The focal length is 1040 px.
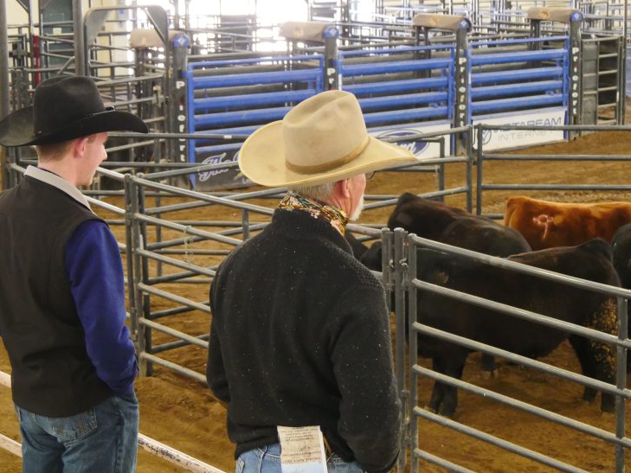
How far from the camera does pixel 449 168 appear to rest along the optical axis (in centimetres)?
1499

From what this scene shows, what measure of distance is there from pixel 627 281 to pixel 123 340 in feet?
15.8

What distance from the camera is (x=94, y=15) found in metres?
11.7

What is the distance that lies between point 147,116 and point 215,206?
72.6 inches

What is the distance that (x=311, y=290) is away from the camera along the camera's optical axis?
2.46 meters

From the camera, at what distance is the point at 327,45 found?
14194 millimetres

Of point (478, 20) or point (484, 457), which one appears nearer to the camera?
point (484, 457)

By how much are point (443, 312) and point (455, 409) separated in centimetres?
66

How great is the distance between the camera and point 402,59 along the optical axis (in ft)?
56.5

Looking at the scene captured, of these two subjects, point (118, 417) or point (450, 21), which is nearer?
point (118, 417)

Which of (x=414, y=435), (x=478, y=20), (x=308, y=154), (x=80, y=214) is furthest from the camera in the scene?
(x=478, y=20)

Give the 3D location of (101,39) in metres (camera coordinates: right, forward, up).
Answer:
(-5.11, 25.22, 4.73)

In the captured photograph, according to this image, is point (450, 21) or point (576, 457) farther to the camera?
point (450, 21)

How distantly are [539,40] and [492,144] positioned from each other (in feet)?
6.13

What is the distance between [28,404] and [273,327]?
3.64 ft

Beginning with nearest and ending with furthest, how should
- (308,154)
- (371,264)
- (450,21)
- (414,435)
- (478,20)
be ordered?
1. (308,154)
2. (414,435)
3. (371,264)
4. (450,21)
5. (478,20)

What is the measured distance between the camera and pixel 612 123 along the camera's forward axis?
17.8 m

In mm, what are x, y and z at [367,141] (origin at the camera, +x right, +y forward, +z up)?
(130, 2613, 239)

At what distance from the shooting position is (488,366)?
697 centimetres

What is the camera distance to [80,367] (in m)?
3.22

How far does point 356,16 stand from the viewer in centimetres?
3230

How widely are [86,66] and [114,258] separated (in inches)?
240

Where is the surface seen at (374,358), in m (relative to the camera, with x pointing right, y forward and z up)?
(0.14, 2.42, -0.28)
